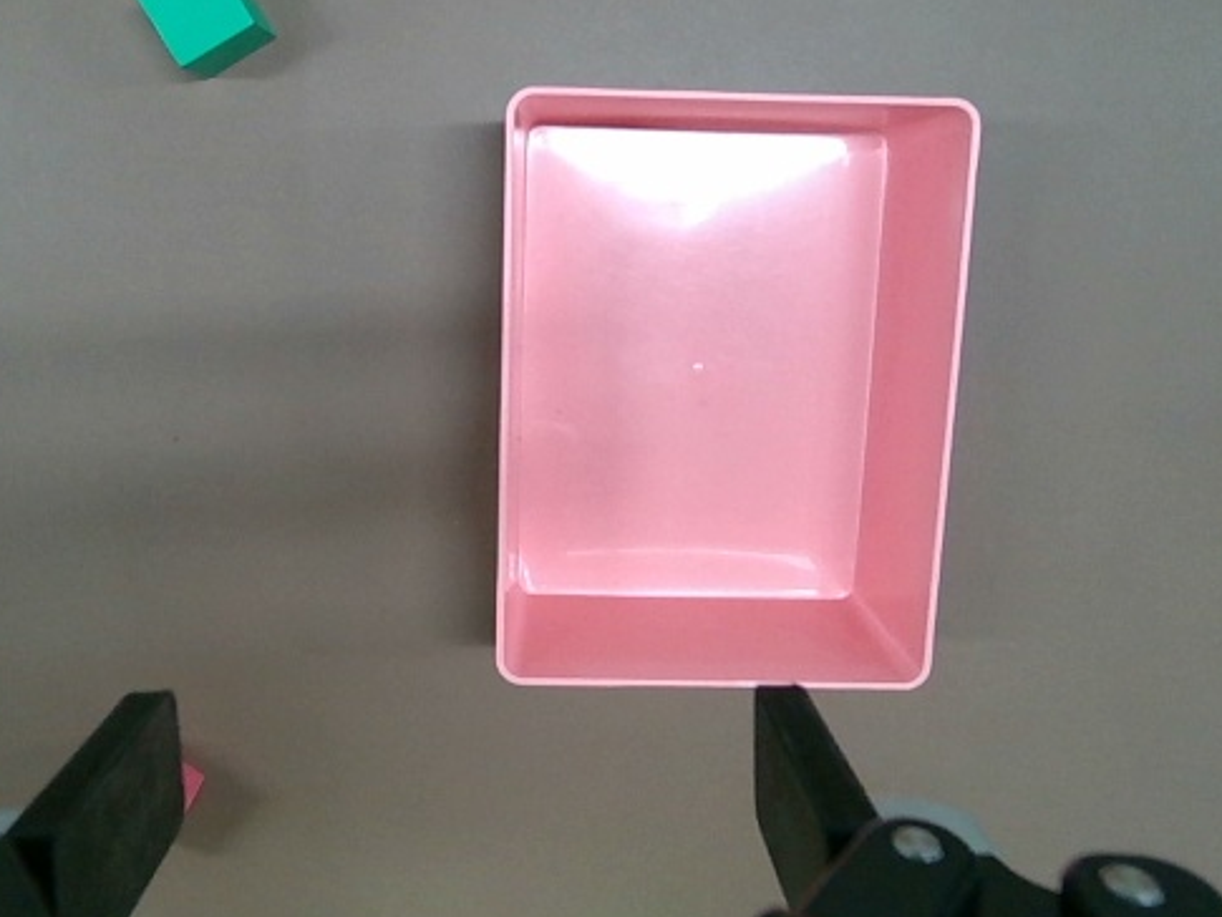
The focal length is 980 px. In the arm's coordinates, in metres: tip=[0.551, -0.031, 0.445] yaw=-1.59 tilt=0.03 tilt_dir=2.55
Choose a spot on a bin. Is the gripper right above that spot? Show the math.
Bin: pixel (731, 114)
Going straight down, the gripper lands at: (519, 344)
Offset right in the picture ≈ 0.121 m
Offset up in the picture ≈ 0.131 m
Picture right, in the arm's axes = (cos(yaw), sin(yaw)) = (cos(-1.59), sin(-1.59)) = (-0.019, -1.000)
Picture up, in the arm's axes = (-sin(yaw), cos(yaw)) = (1.000, -0.019)
Move = offset right · picture right + offset up · picture up = 0.121 · (-0.019, -1.000) + 0.131 · (1.000, -0.019) = (0.129, -0.123) m
New position = tip + move = (0.551, -0.031) + (0.129, -0.123) = (0.680, -0.154) m
Length of the move = √(0.129² + (-0.123)²) = 0.178 m
Lined up (within 0.02 m)? 0.178 ≥ 0.02, so no
